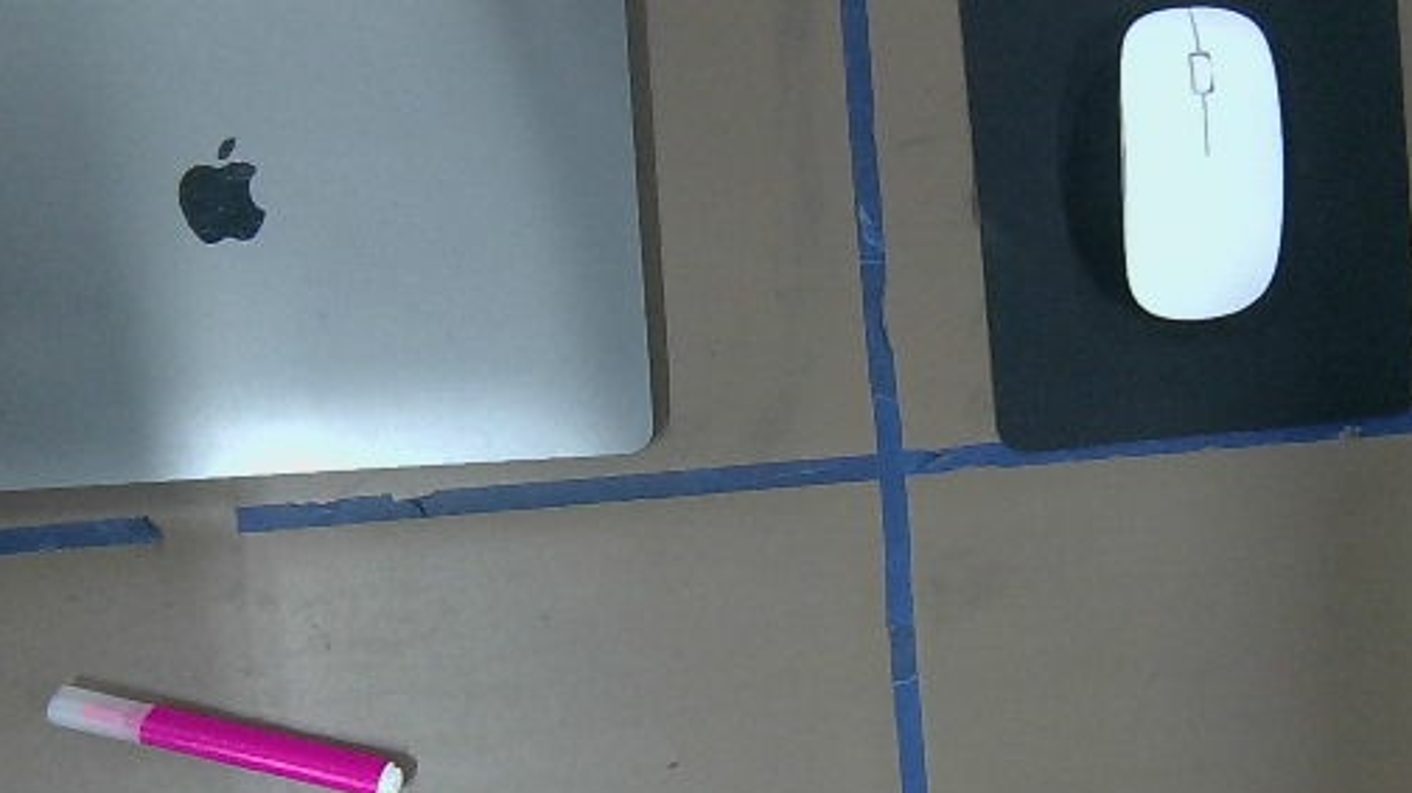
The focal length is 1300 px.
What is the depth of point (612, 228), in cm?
48.3
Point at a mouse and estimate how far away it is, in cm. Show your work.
Position in the image: (1200, 161)
Edge pixels: (1196, 6), (1208, 317)
Span in pixels = sqrt((1208 - 1196)^2 + (317 - 6)^2) = 311 px
Actual span ≈ 11.1 cm
Distance = focal length * actual span / span in pixels = 1300 * 11.1 / 311 = 46.4 cm
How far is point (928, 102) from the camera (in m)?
0.487
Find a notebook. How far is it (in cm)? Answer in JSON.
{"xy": [270, 177], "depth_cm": 47.9}
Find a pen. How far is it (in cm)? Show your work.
Position in the image: (228, 743)
Edge pixels: (52, 700), (402, 782)
Span in pixels = sqrt((402 - 52)^2 + (782 - 700)^2) = 359 px
Actual span ≈ 13.6 cm
Distance = focal length * actual span / span in pixels = 1300 * 13.6 / 359 = 49.2 cm
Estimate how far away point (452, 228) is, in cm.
48.2
